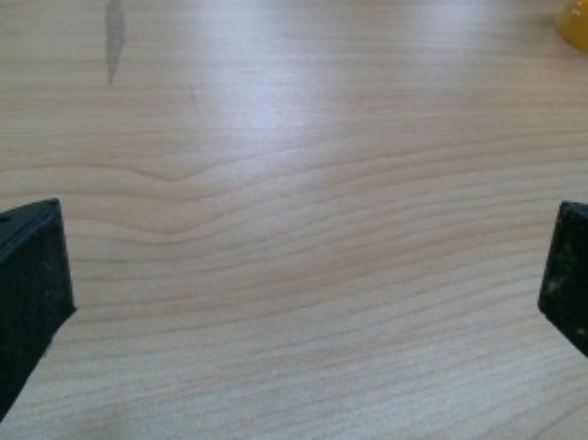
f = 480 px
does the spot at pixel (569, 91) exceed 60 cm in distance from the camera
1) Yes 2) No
2
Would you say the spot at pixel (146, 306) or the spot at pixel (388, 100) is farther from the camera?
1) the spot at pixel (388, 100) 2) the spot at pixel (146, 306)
1
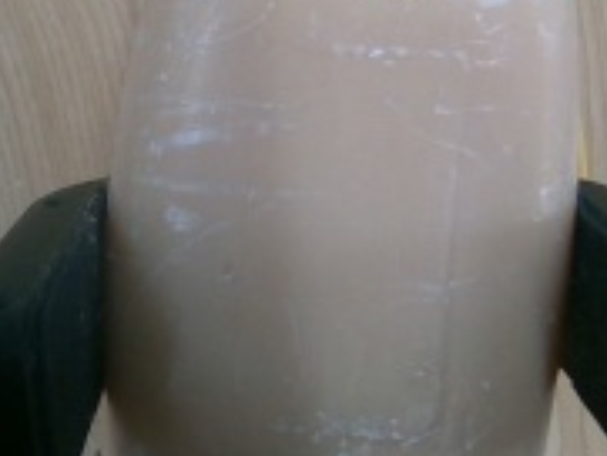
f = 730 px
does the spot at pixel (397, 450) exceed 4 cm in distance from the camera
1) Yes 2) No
1
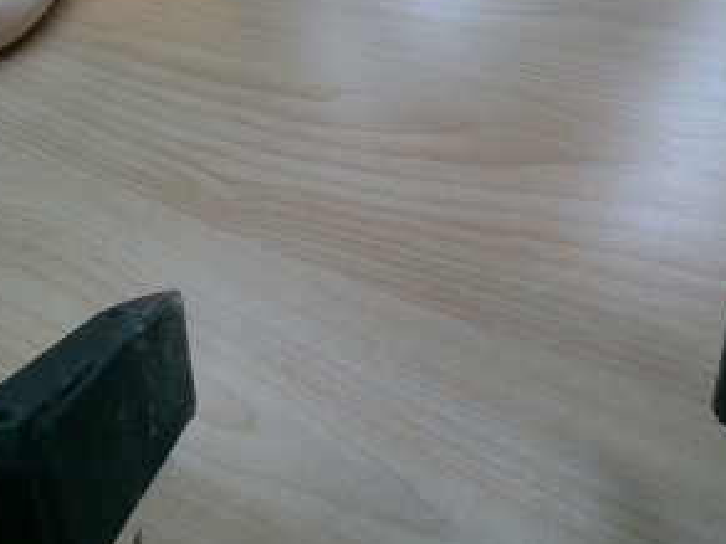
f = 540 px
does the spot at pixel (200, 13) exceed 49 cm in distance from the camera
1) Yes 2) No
2
